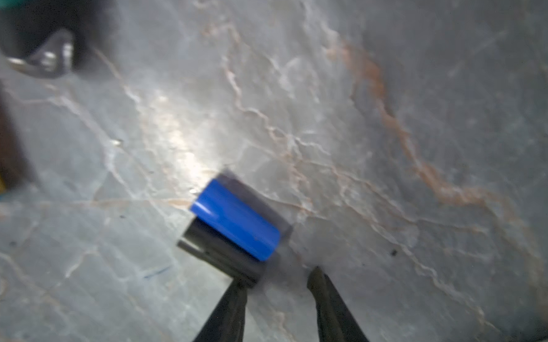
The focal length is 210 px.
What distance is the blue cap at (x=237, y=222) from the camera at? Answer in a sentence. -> From the lens, the blue cap at (x=237, y=222) is about 78 millimetres away.
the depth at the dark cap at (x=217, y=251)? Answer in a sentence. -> The dark cap at (x=217, y=251) has a depth from the camera of 81 millimetres.
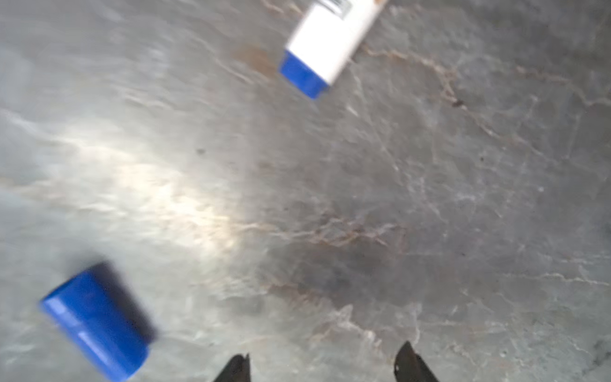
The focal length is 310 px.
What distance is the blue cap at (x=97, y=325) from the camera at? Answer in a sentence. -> From the lens, the blue cap at (x=97, y=325) is about 105 millimetres away.
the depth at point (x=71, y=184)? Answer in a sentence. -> Point (x=71, y=184) has a depth from the camera of 100 millimetres.
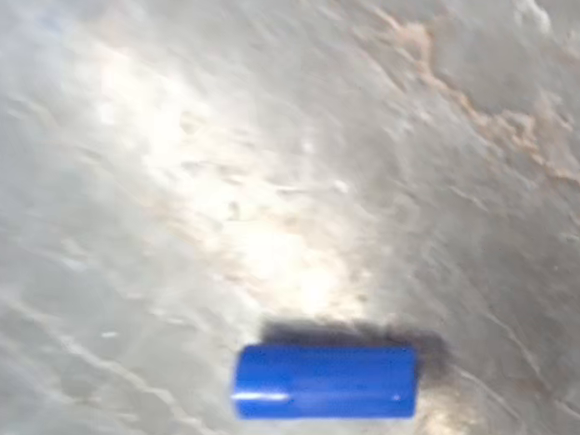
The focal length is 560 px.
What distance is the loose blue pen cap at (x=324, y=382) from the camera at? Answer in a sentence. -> From the lens, the loose blue pen cap at (x=324, y=382) is about 108 millimetres away.
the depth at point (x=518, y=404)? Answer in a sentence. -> Point (x=518, y=404) has a depth from the camera of 107 millimetres.
